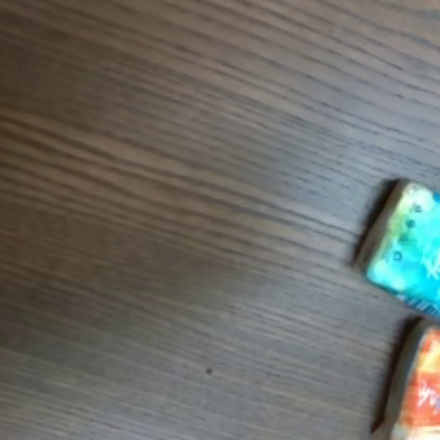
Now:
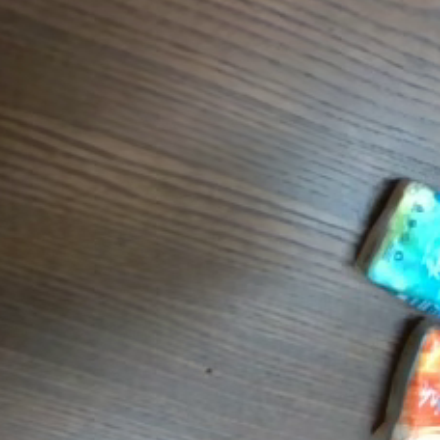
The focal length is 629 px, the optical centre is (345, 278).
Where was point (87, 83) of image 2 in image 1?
[88, 85]
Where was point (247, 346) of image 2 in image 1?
[247, 346]
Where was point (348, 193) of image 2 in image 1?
[347, 194]
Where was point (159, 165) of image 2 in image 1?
[159, 165]
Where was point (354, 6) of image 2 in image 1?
[352, 8]
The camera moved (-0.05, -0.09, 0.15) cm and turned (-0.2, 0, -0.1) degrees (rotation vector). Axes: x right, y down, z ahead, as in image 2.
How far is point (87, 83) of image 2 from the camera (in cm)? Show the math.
Match in image 1: (88, 85)
Lens distortion: small
With the camera's turn undone = (88, 85) rotated by (0.2, 0, 0.1) degrees = (88, 82)
Shift in x = 88 - 87 = 1 px, too small to triangulate
Estimated depth ≈ 28.8 cm
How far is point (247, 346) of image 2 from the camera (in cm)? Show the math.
Match in image 1: (247, 346)
Lens distortion: small
With the camera's turn undone = (247, 346) rotated by (0.2, 0, 0.1) degrees = (247, 344)
Shift in y = 344 - 346 = -2 px, too small to triangulate
Estimated depth ≈ 32.5 cm
